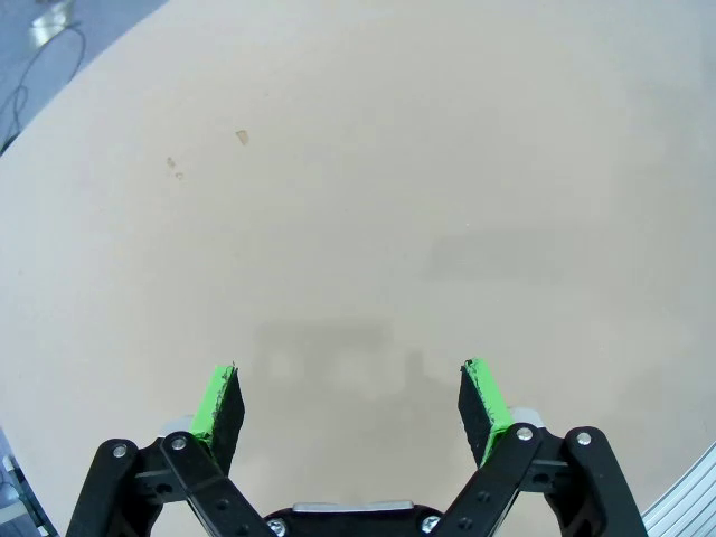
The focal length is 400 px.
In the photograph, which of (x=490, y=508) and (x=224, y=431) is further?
(x=224, y=431)

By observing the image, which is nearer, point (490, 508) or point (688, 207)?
point (490, 508)

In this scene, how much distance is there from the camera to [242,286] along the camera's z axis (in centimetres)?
26.1

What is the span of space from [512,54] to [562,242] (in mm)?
150

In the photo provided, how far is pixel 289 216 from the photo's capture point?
0.263m

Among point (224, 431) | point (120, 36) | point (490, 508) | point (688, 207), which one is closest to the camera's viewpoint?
point (490, 508)

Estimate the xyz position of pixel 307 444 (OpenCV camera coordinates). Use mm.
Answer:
(-38, 101, 247)

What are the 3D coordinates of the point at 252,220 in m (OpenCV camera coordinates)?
(-0.077, -0.046, 0.265)

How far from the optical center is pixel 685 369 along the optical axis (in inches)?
8.90

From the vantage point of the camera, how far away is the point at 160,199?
0.274 meters

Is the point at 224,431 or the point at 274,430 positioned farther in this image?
the point at 274,430

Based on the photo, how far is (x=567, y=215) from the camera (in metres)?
0.245

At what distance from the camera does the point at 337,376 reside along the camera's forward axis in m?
0.250

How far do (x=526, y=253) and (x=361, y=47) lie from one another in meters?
0.194

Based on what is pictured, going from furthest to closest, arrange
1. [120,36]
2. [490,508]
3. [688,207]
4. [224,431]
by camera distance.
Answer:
[120,36] > [688,207] > [224,431] > [490,508]

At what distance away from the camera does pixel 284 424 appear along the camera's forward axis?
25.0 centimetres

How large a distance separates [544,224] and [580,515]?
204 mm

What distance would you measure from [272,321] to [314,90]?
169 mm

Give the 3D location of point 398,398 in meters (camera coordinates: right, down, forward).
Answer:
(0.021, 0.069, 0.245)

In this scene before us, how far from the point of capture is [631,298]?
0.236 meters

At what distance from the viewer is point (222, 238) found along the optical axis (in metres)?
0.266

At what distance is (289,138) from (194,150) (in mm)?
76

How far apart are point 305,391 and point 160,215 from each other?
16.8 centimetres
